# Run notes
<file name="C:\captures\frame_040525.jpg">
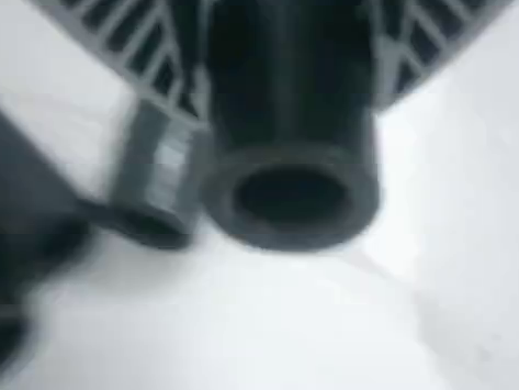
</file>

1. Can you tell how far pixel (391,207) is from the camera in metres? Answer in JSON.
{"answer_m": 0.187}
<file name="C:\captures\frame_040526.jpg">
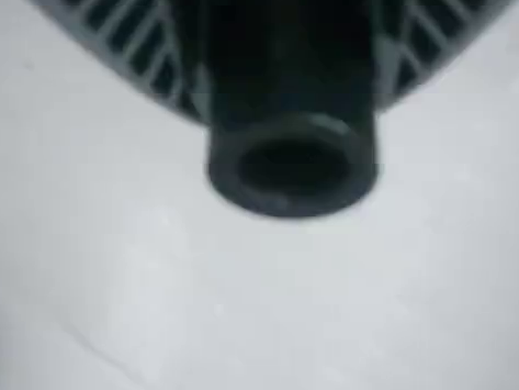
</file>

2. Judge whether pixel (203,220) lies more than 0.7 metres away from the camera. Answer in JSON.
{"answer": false}
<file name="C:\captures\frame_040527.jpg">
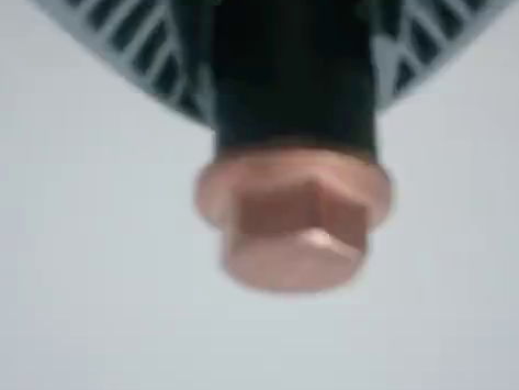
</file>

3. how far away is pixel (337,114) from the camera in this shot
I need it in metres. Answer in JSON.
{"answer_m": 0.103}
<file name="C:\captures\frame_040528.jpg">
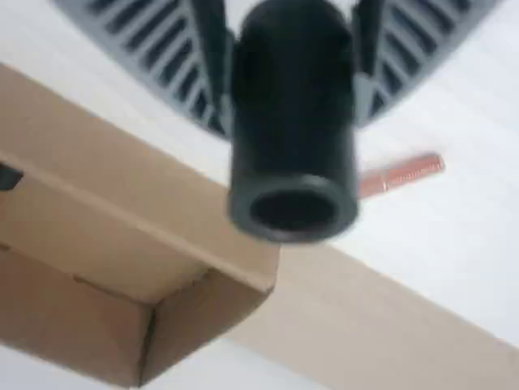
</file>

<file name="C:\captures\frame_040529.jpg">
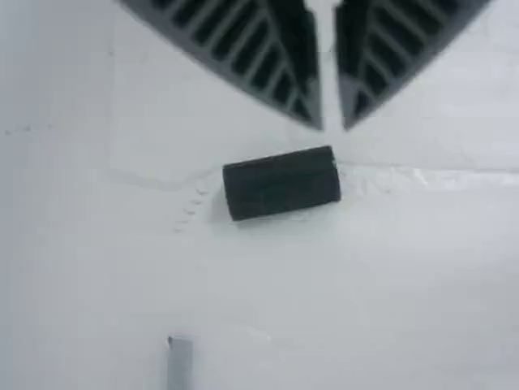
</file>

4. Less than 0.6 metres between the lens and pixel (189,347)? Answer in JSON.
{"answer": true}
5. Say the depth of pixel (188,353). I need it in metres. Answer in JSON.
{"answer_m": 0.270}
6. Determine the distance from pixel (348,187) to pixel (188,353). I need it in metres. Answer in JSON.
{"answer_m": 0.166}
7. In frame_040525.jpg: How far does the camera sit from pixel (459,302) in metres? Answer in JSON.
{"answer_m": 0.204}
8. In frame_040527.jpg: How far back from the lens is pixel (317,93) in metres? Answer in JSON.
{"answer_m": 0.104}
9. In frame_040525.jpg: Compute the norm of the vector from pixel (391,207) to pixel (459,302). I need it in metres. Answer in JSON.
{"answer_m": 0.052}
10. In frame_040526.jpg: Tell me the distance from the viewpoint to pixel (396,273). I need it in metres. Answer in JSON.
{"answer_m": 0.285}
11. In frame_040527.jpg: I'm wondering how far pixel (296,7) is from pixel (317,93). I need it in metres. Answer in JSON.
{"answer_m": 0.023}
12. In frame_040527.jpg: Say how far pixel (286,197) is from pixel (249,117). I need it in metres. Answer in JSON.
{"answer_m": 0.019}
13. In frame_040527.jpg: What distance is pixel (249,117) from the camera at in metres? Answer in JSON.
{"answer_m": 0.105}
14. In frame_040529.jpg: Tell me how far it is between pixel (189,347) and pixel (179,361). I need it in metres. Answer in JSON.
{"answer_m": 0.012}
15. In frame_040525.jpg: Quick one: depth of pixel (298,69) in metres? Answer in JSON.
{"answer_m": 0.098}
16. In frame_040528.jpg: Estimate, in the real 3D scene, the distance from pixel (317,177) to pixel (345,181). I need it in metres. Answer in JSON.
{"answer_m": 0.011}
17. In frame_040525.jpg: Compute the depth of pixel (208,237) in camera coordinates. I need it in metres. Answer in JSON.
{"answer_m": 0.193}
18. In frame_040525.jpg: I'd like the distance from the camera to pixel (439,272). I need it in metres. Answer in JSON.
{"answer_m": 0.198}
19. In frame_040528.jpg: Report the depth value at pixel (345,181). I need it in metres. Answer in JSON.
{"answer_m": 0.126}
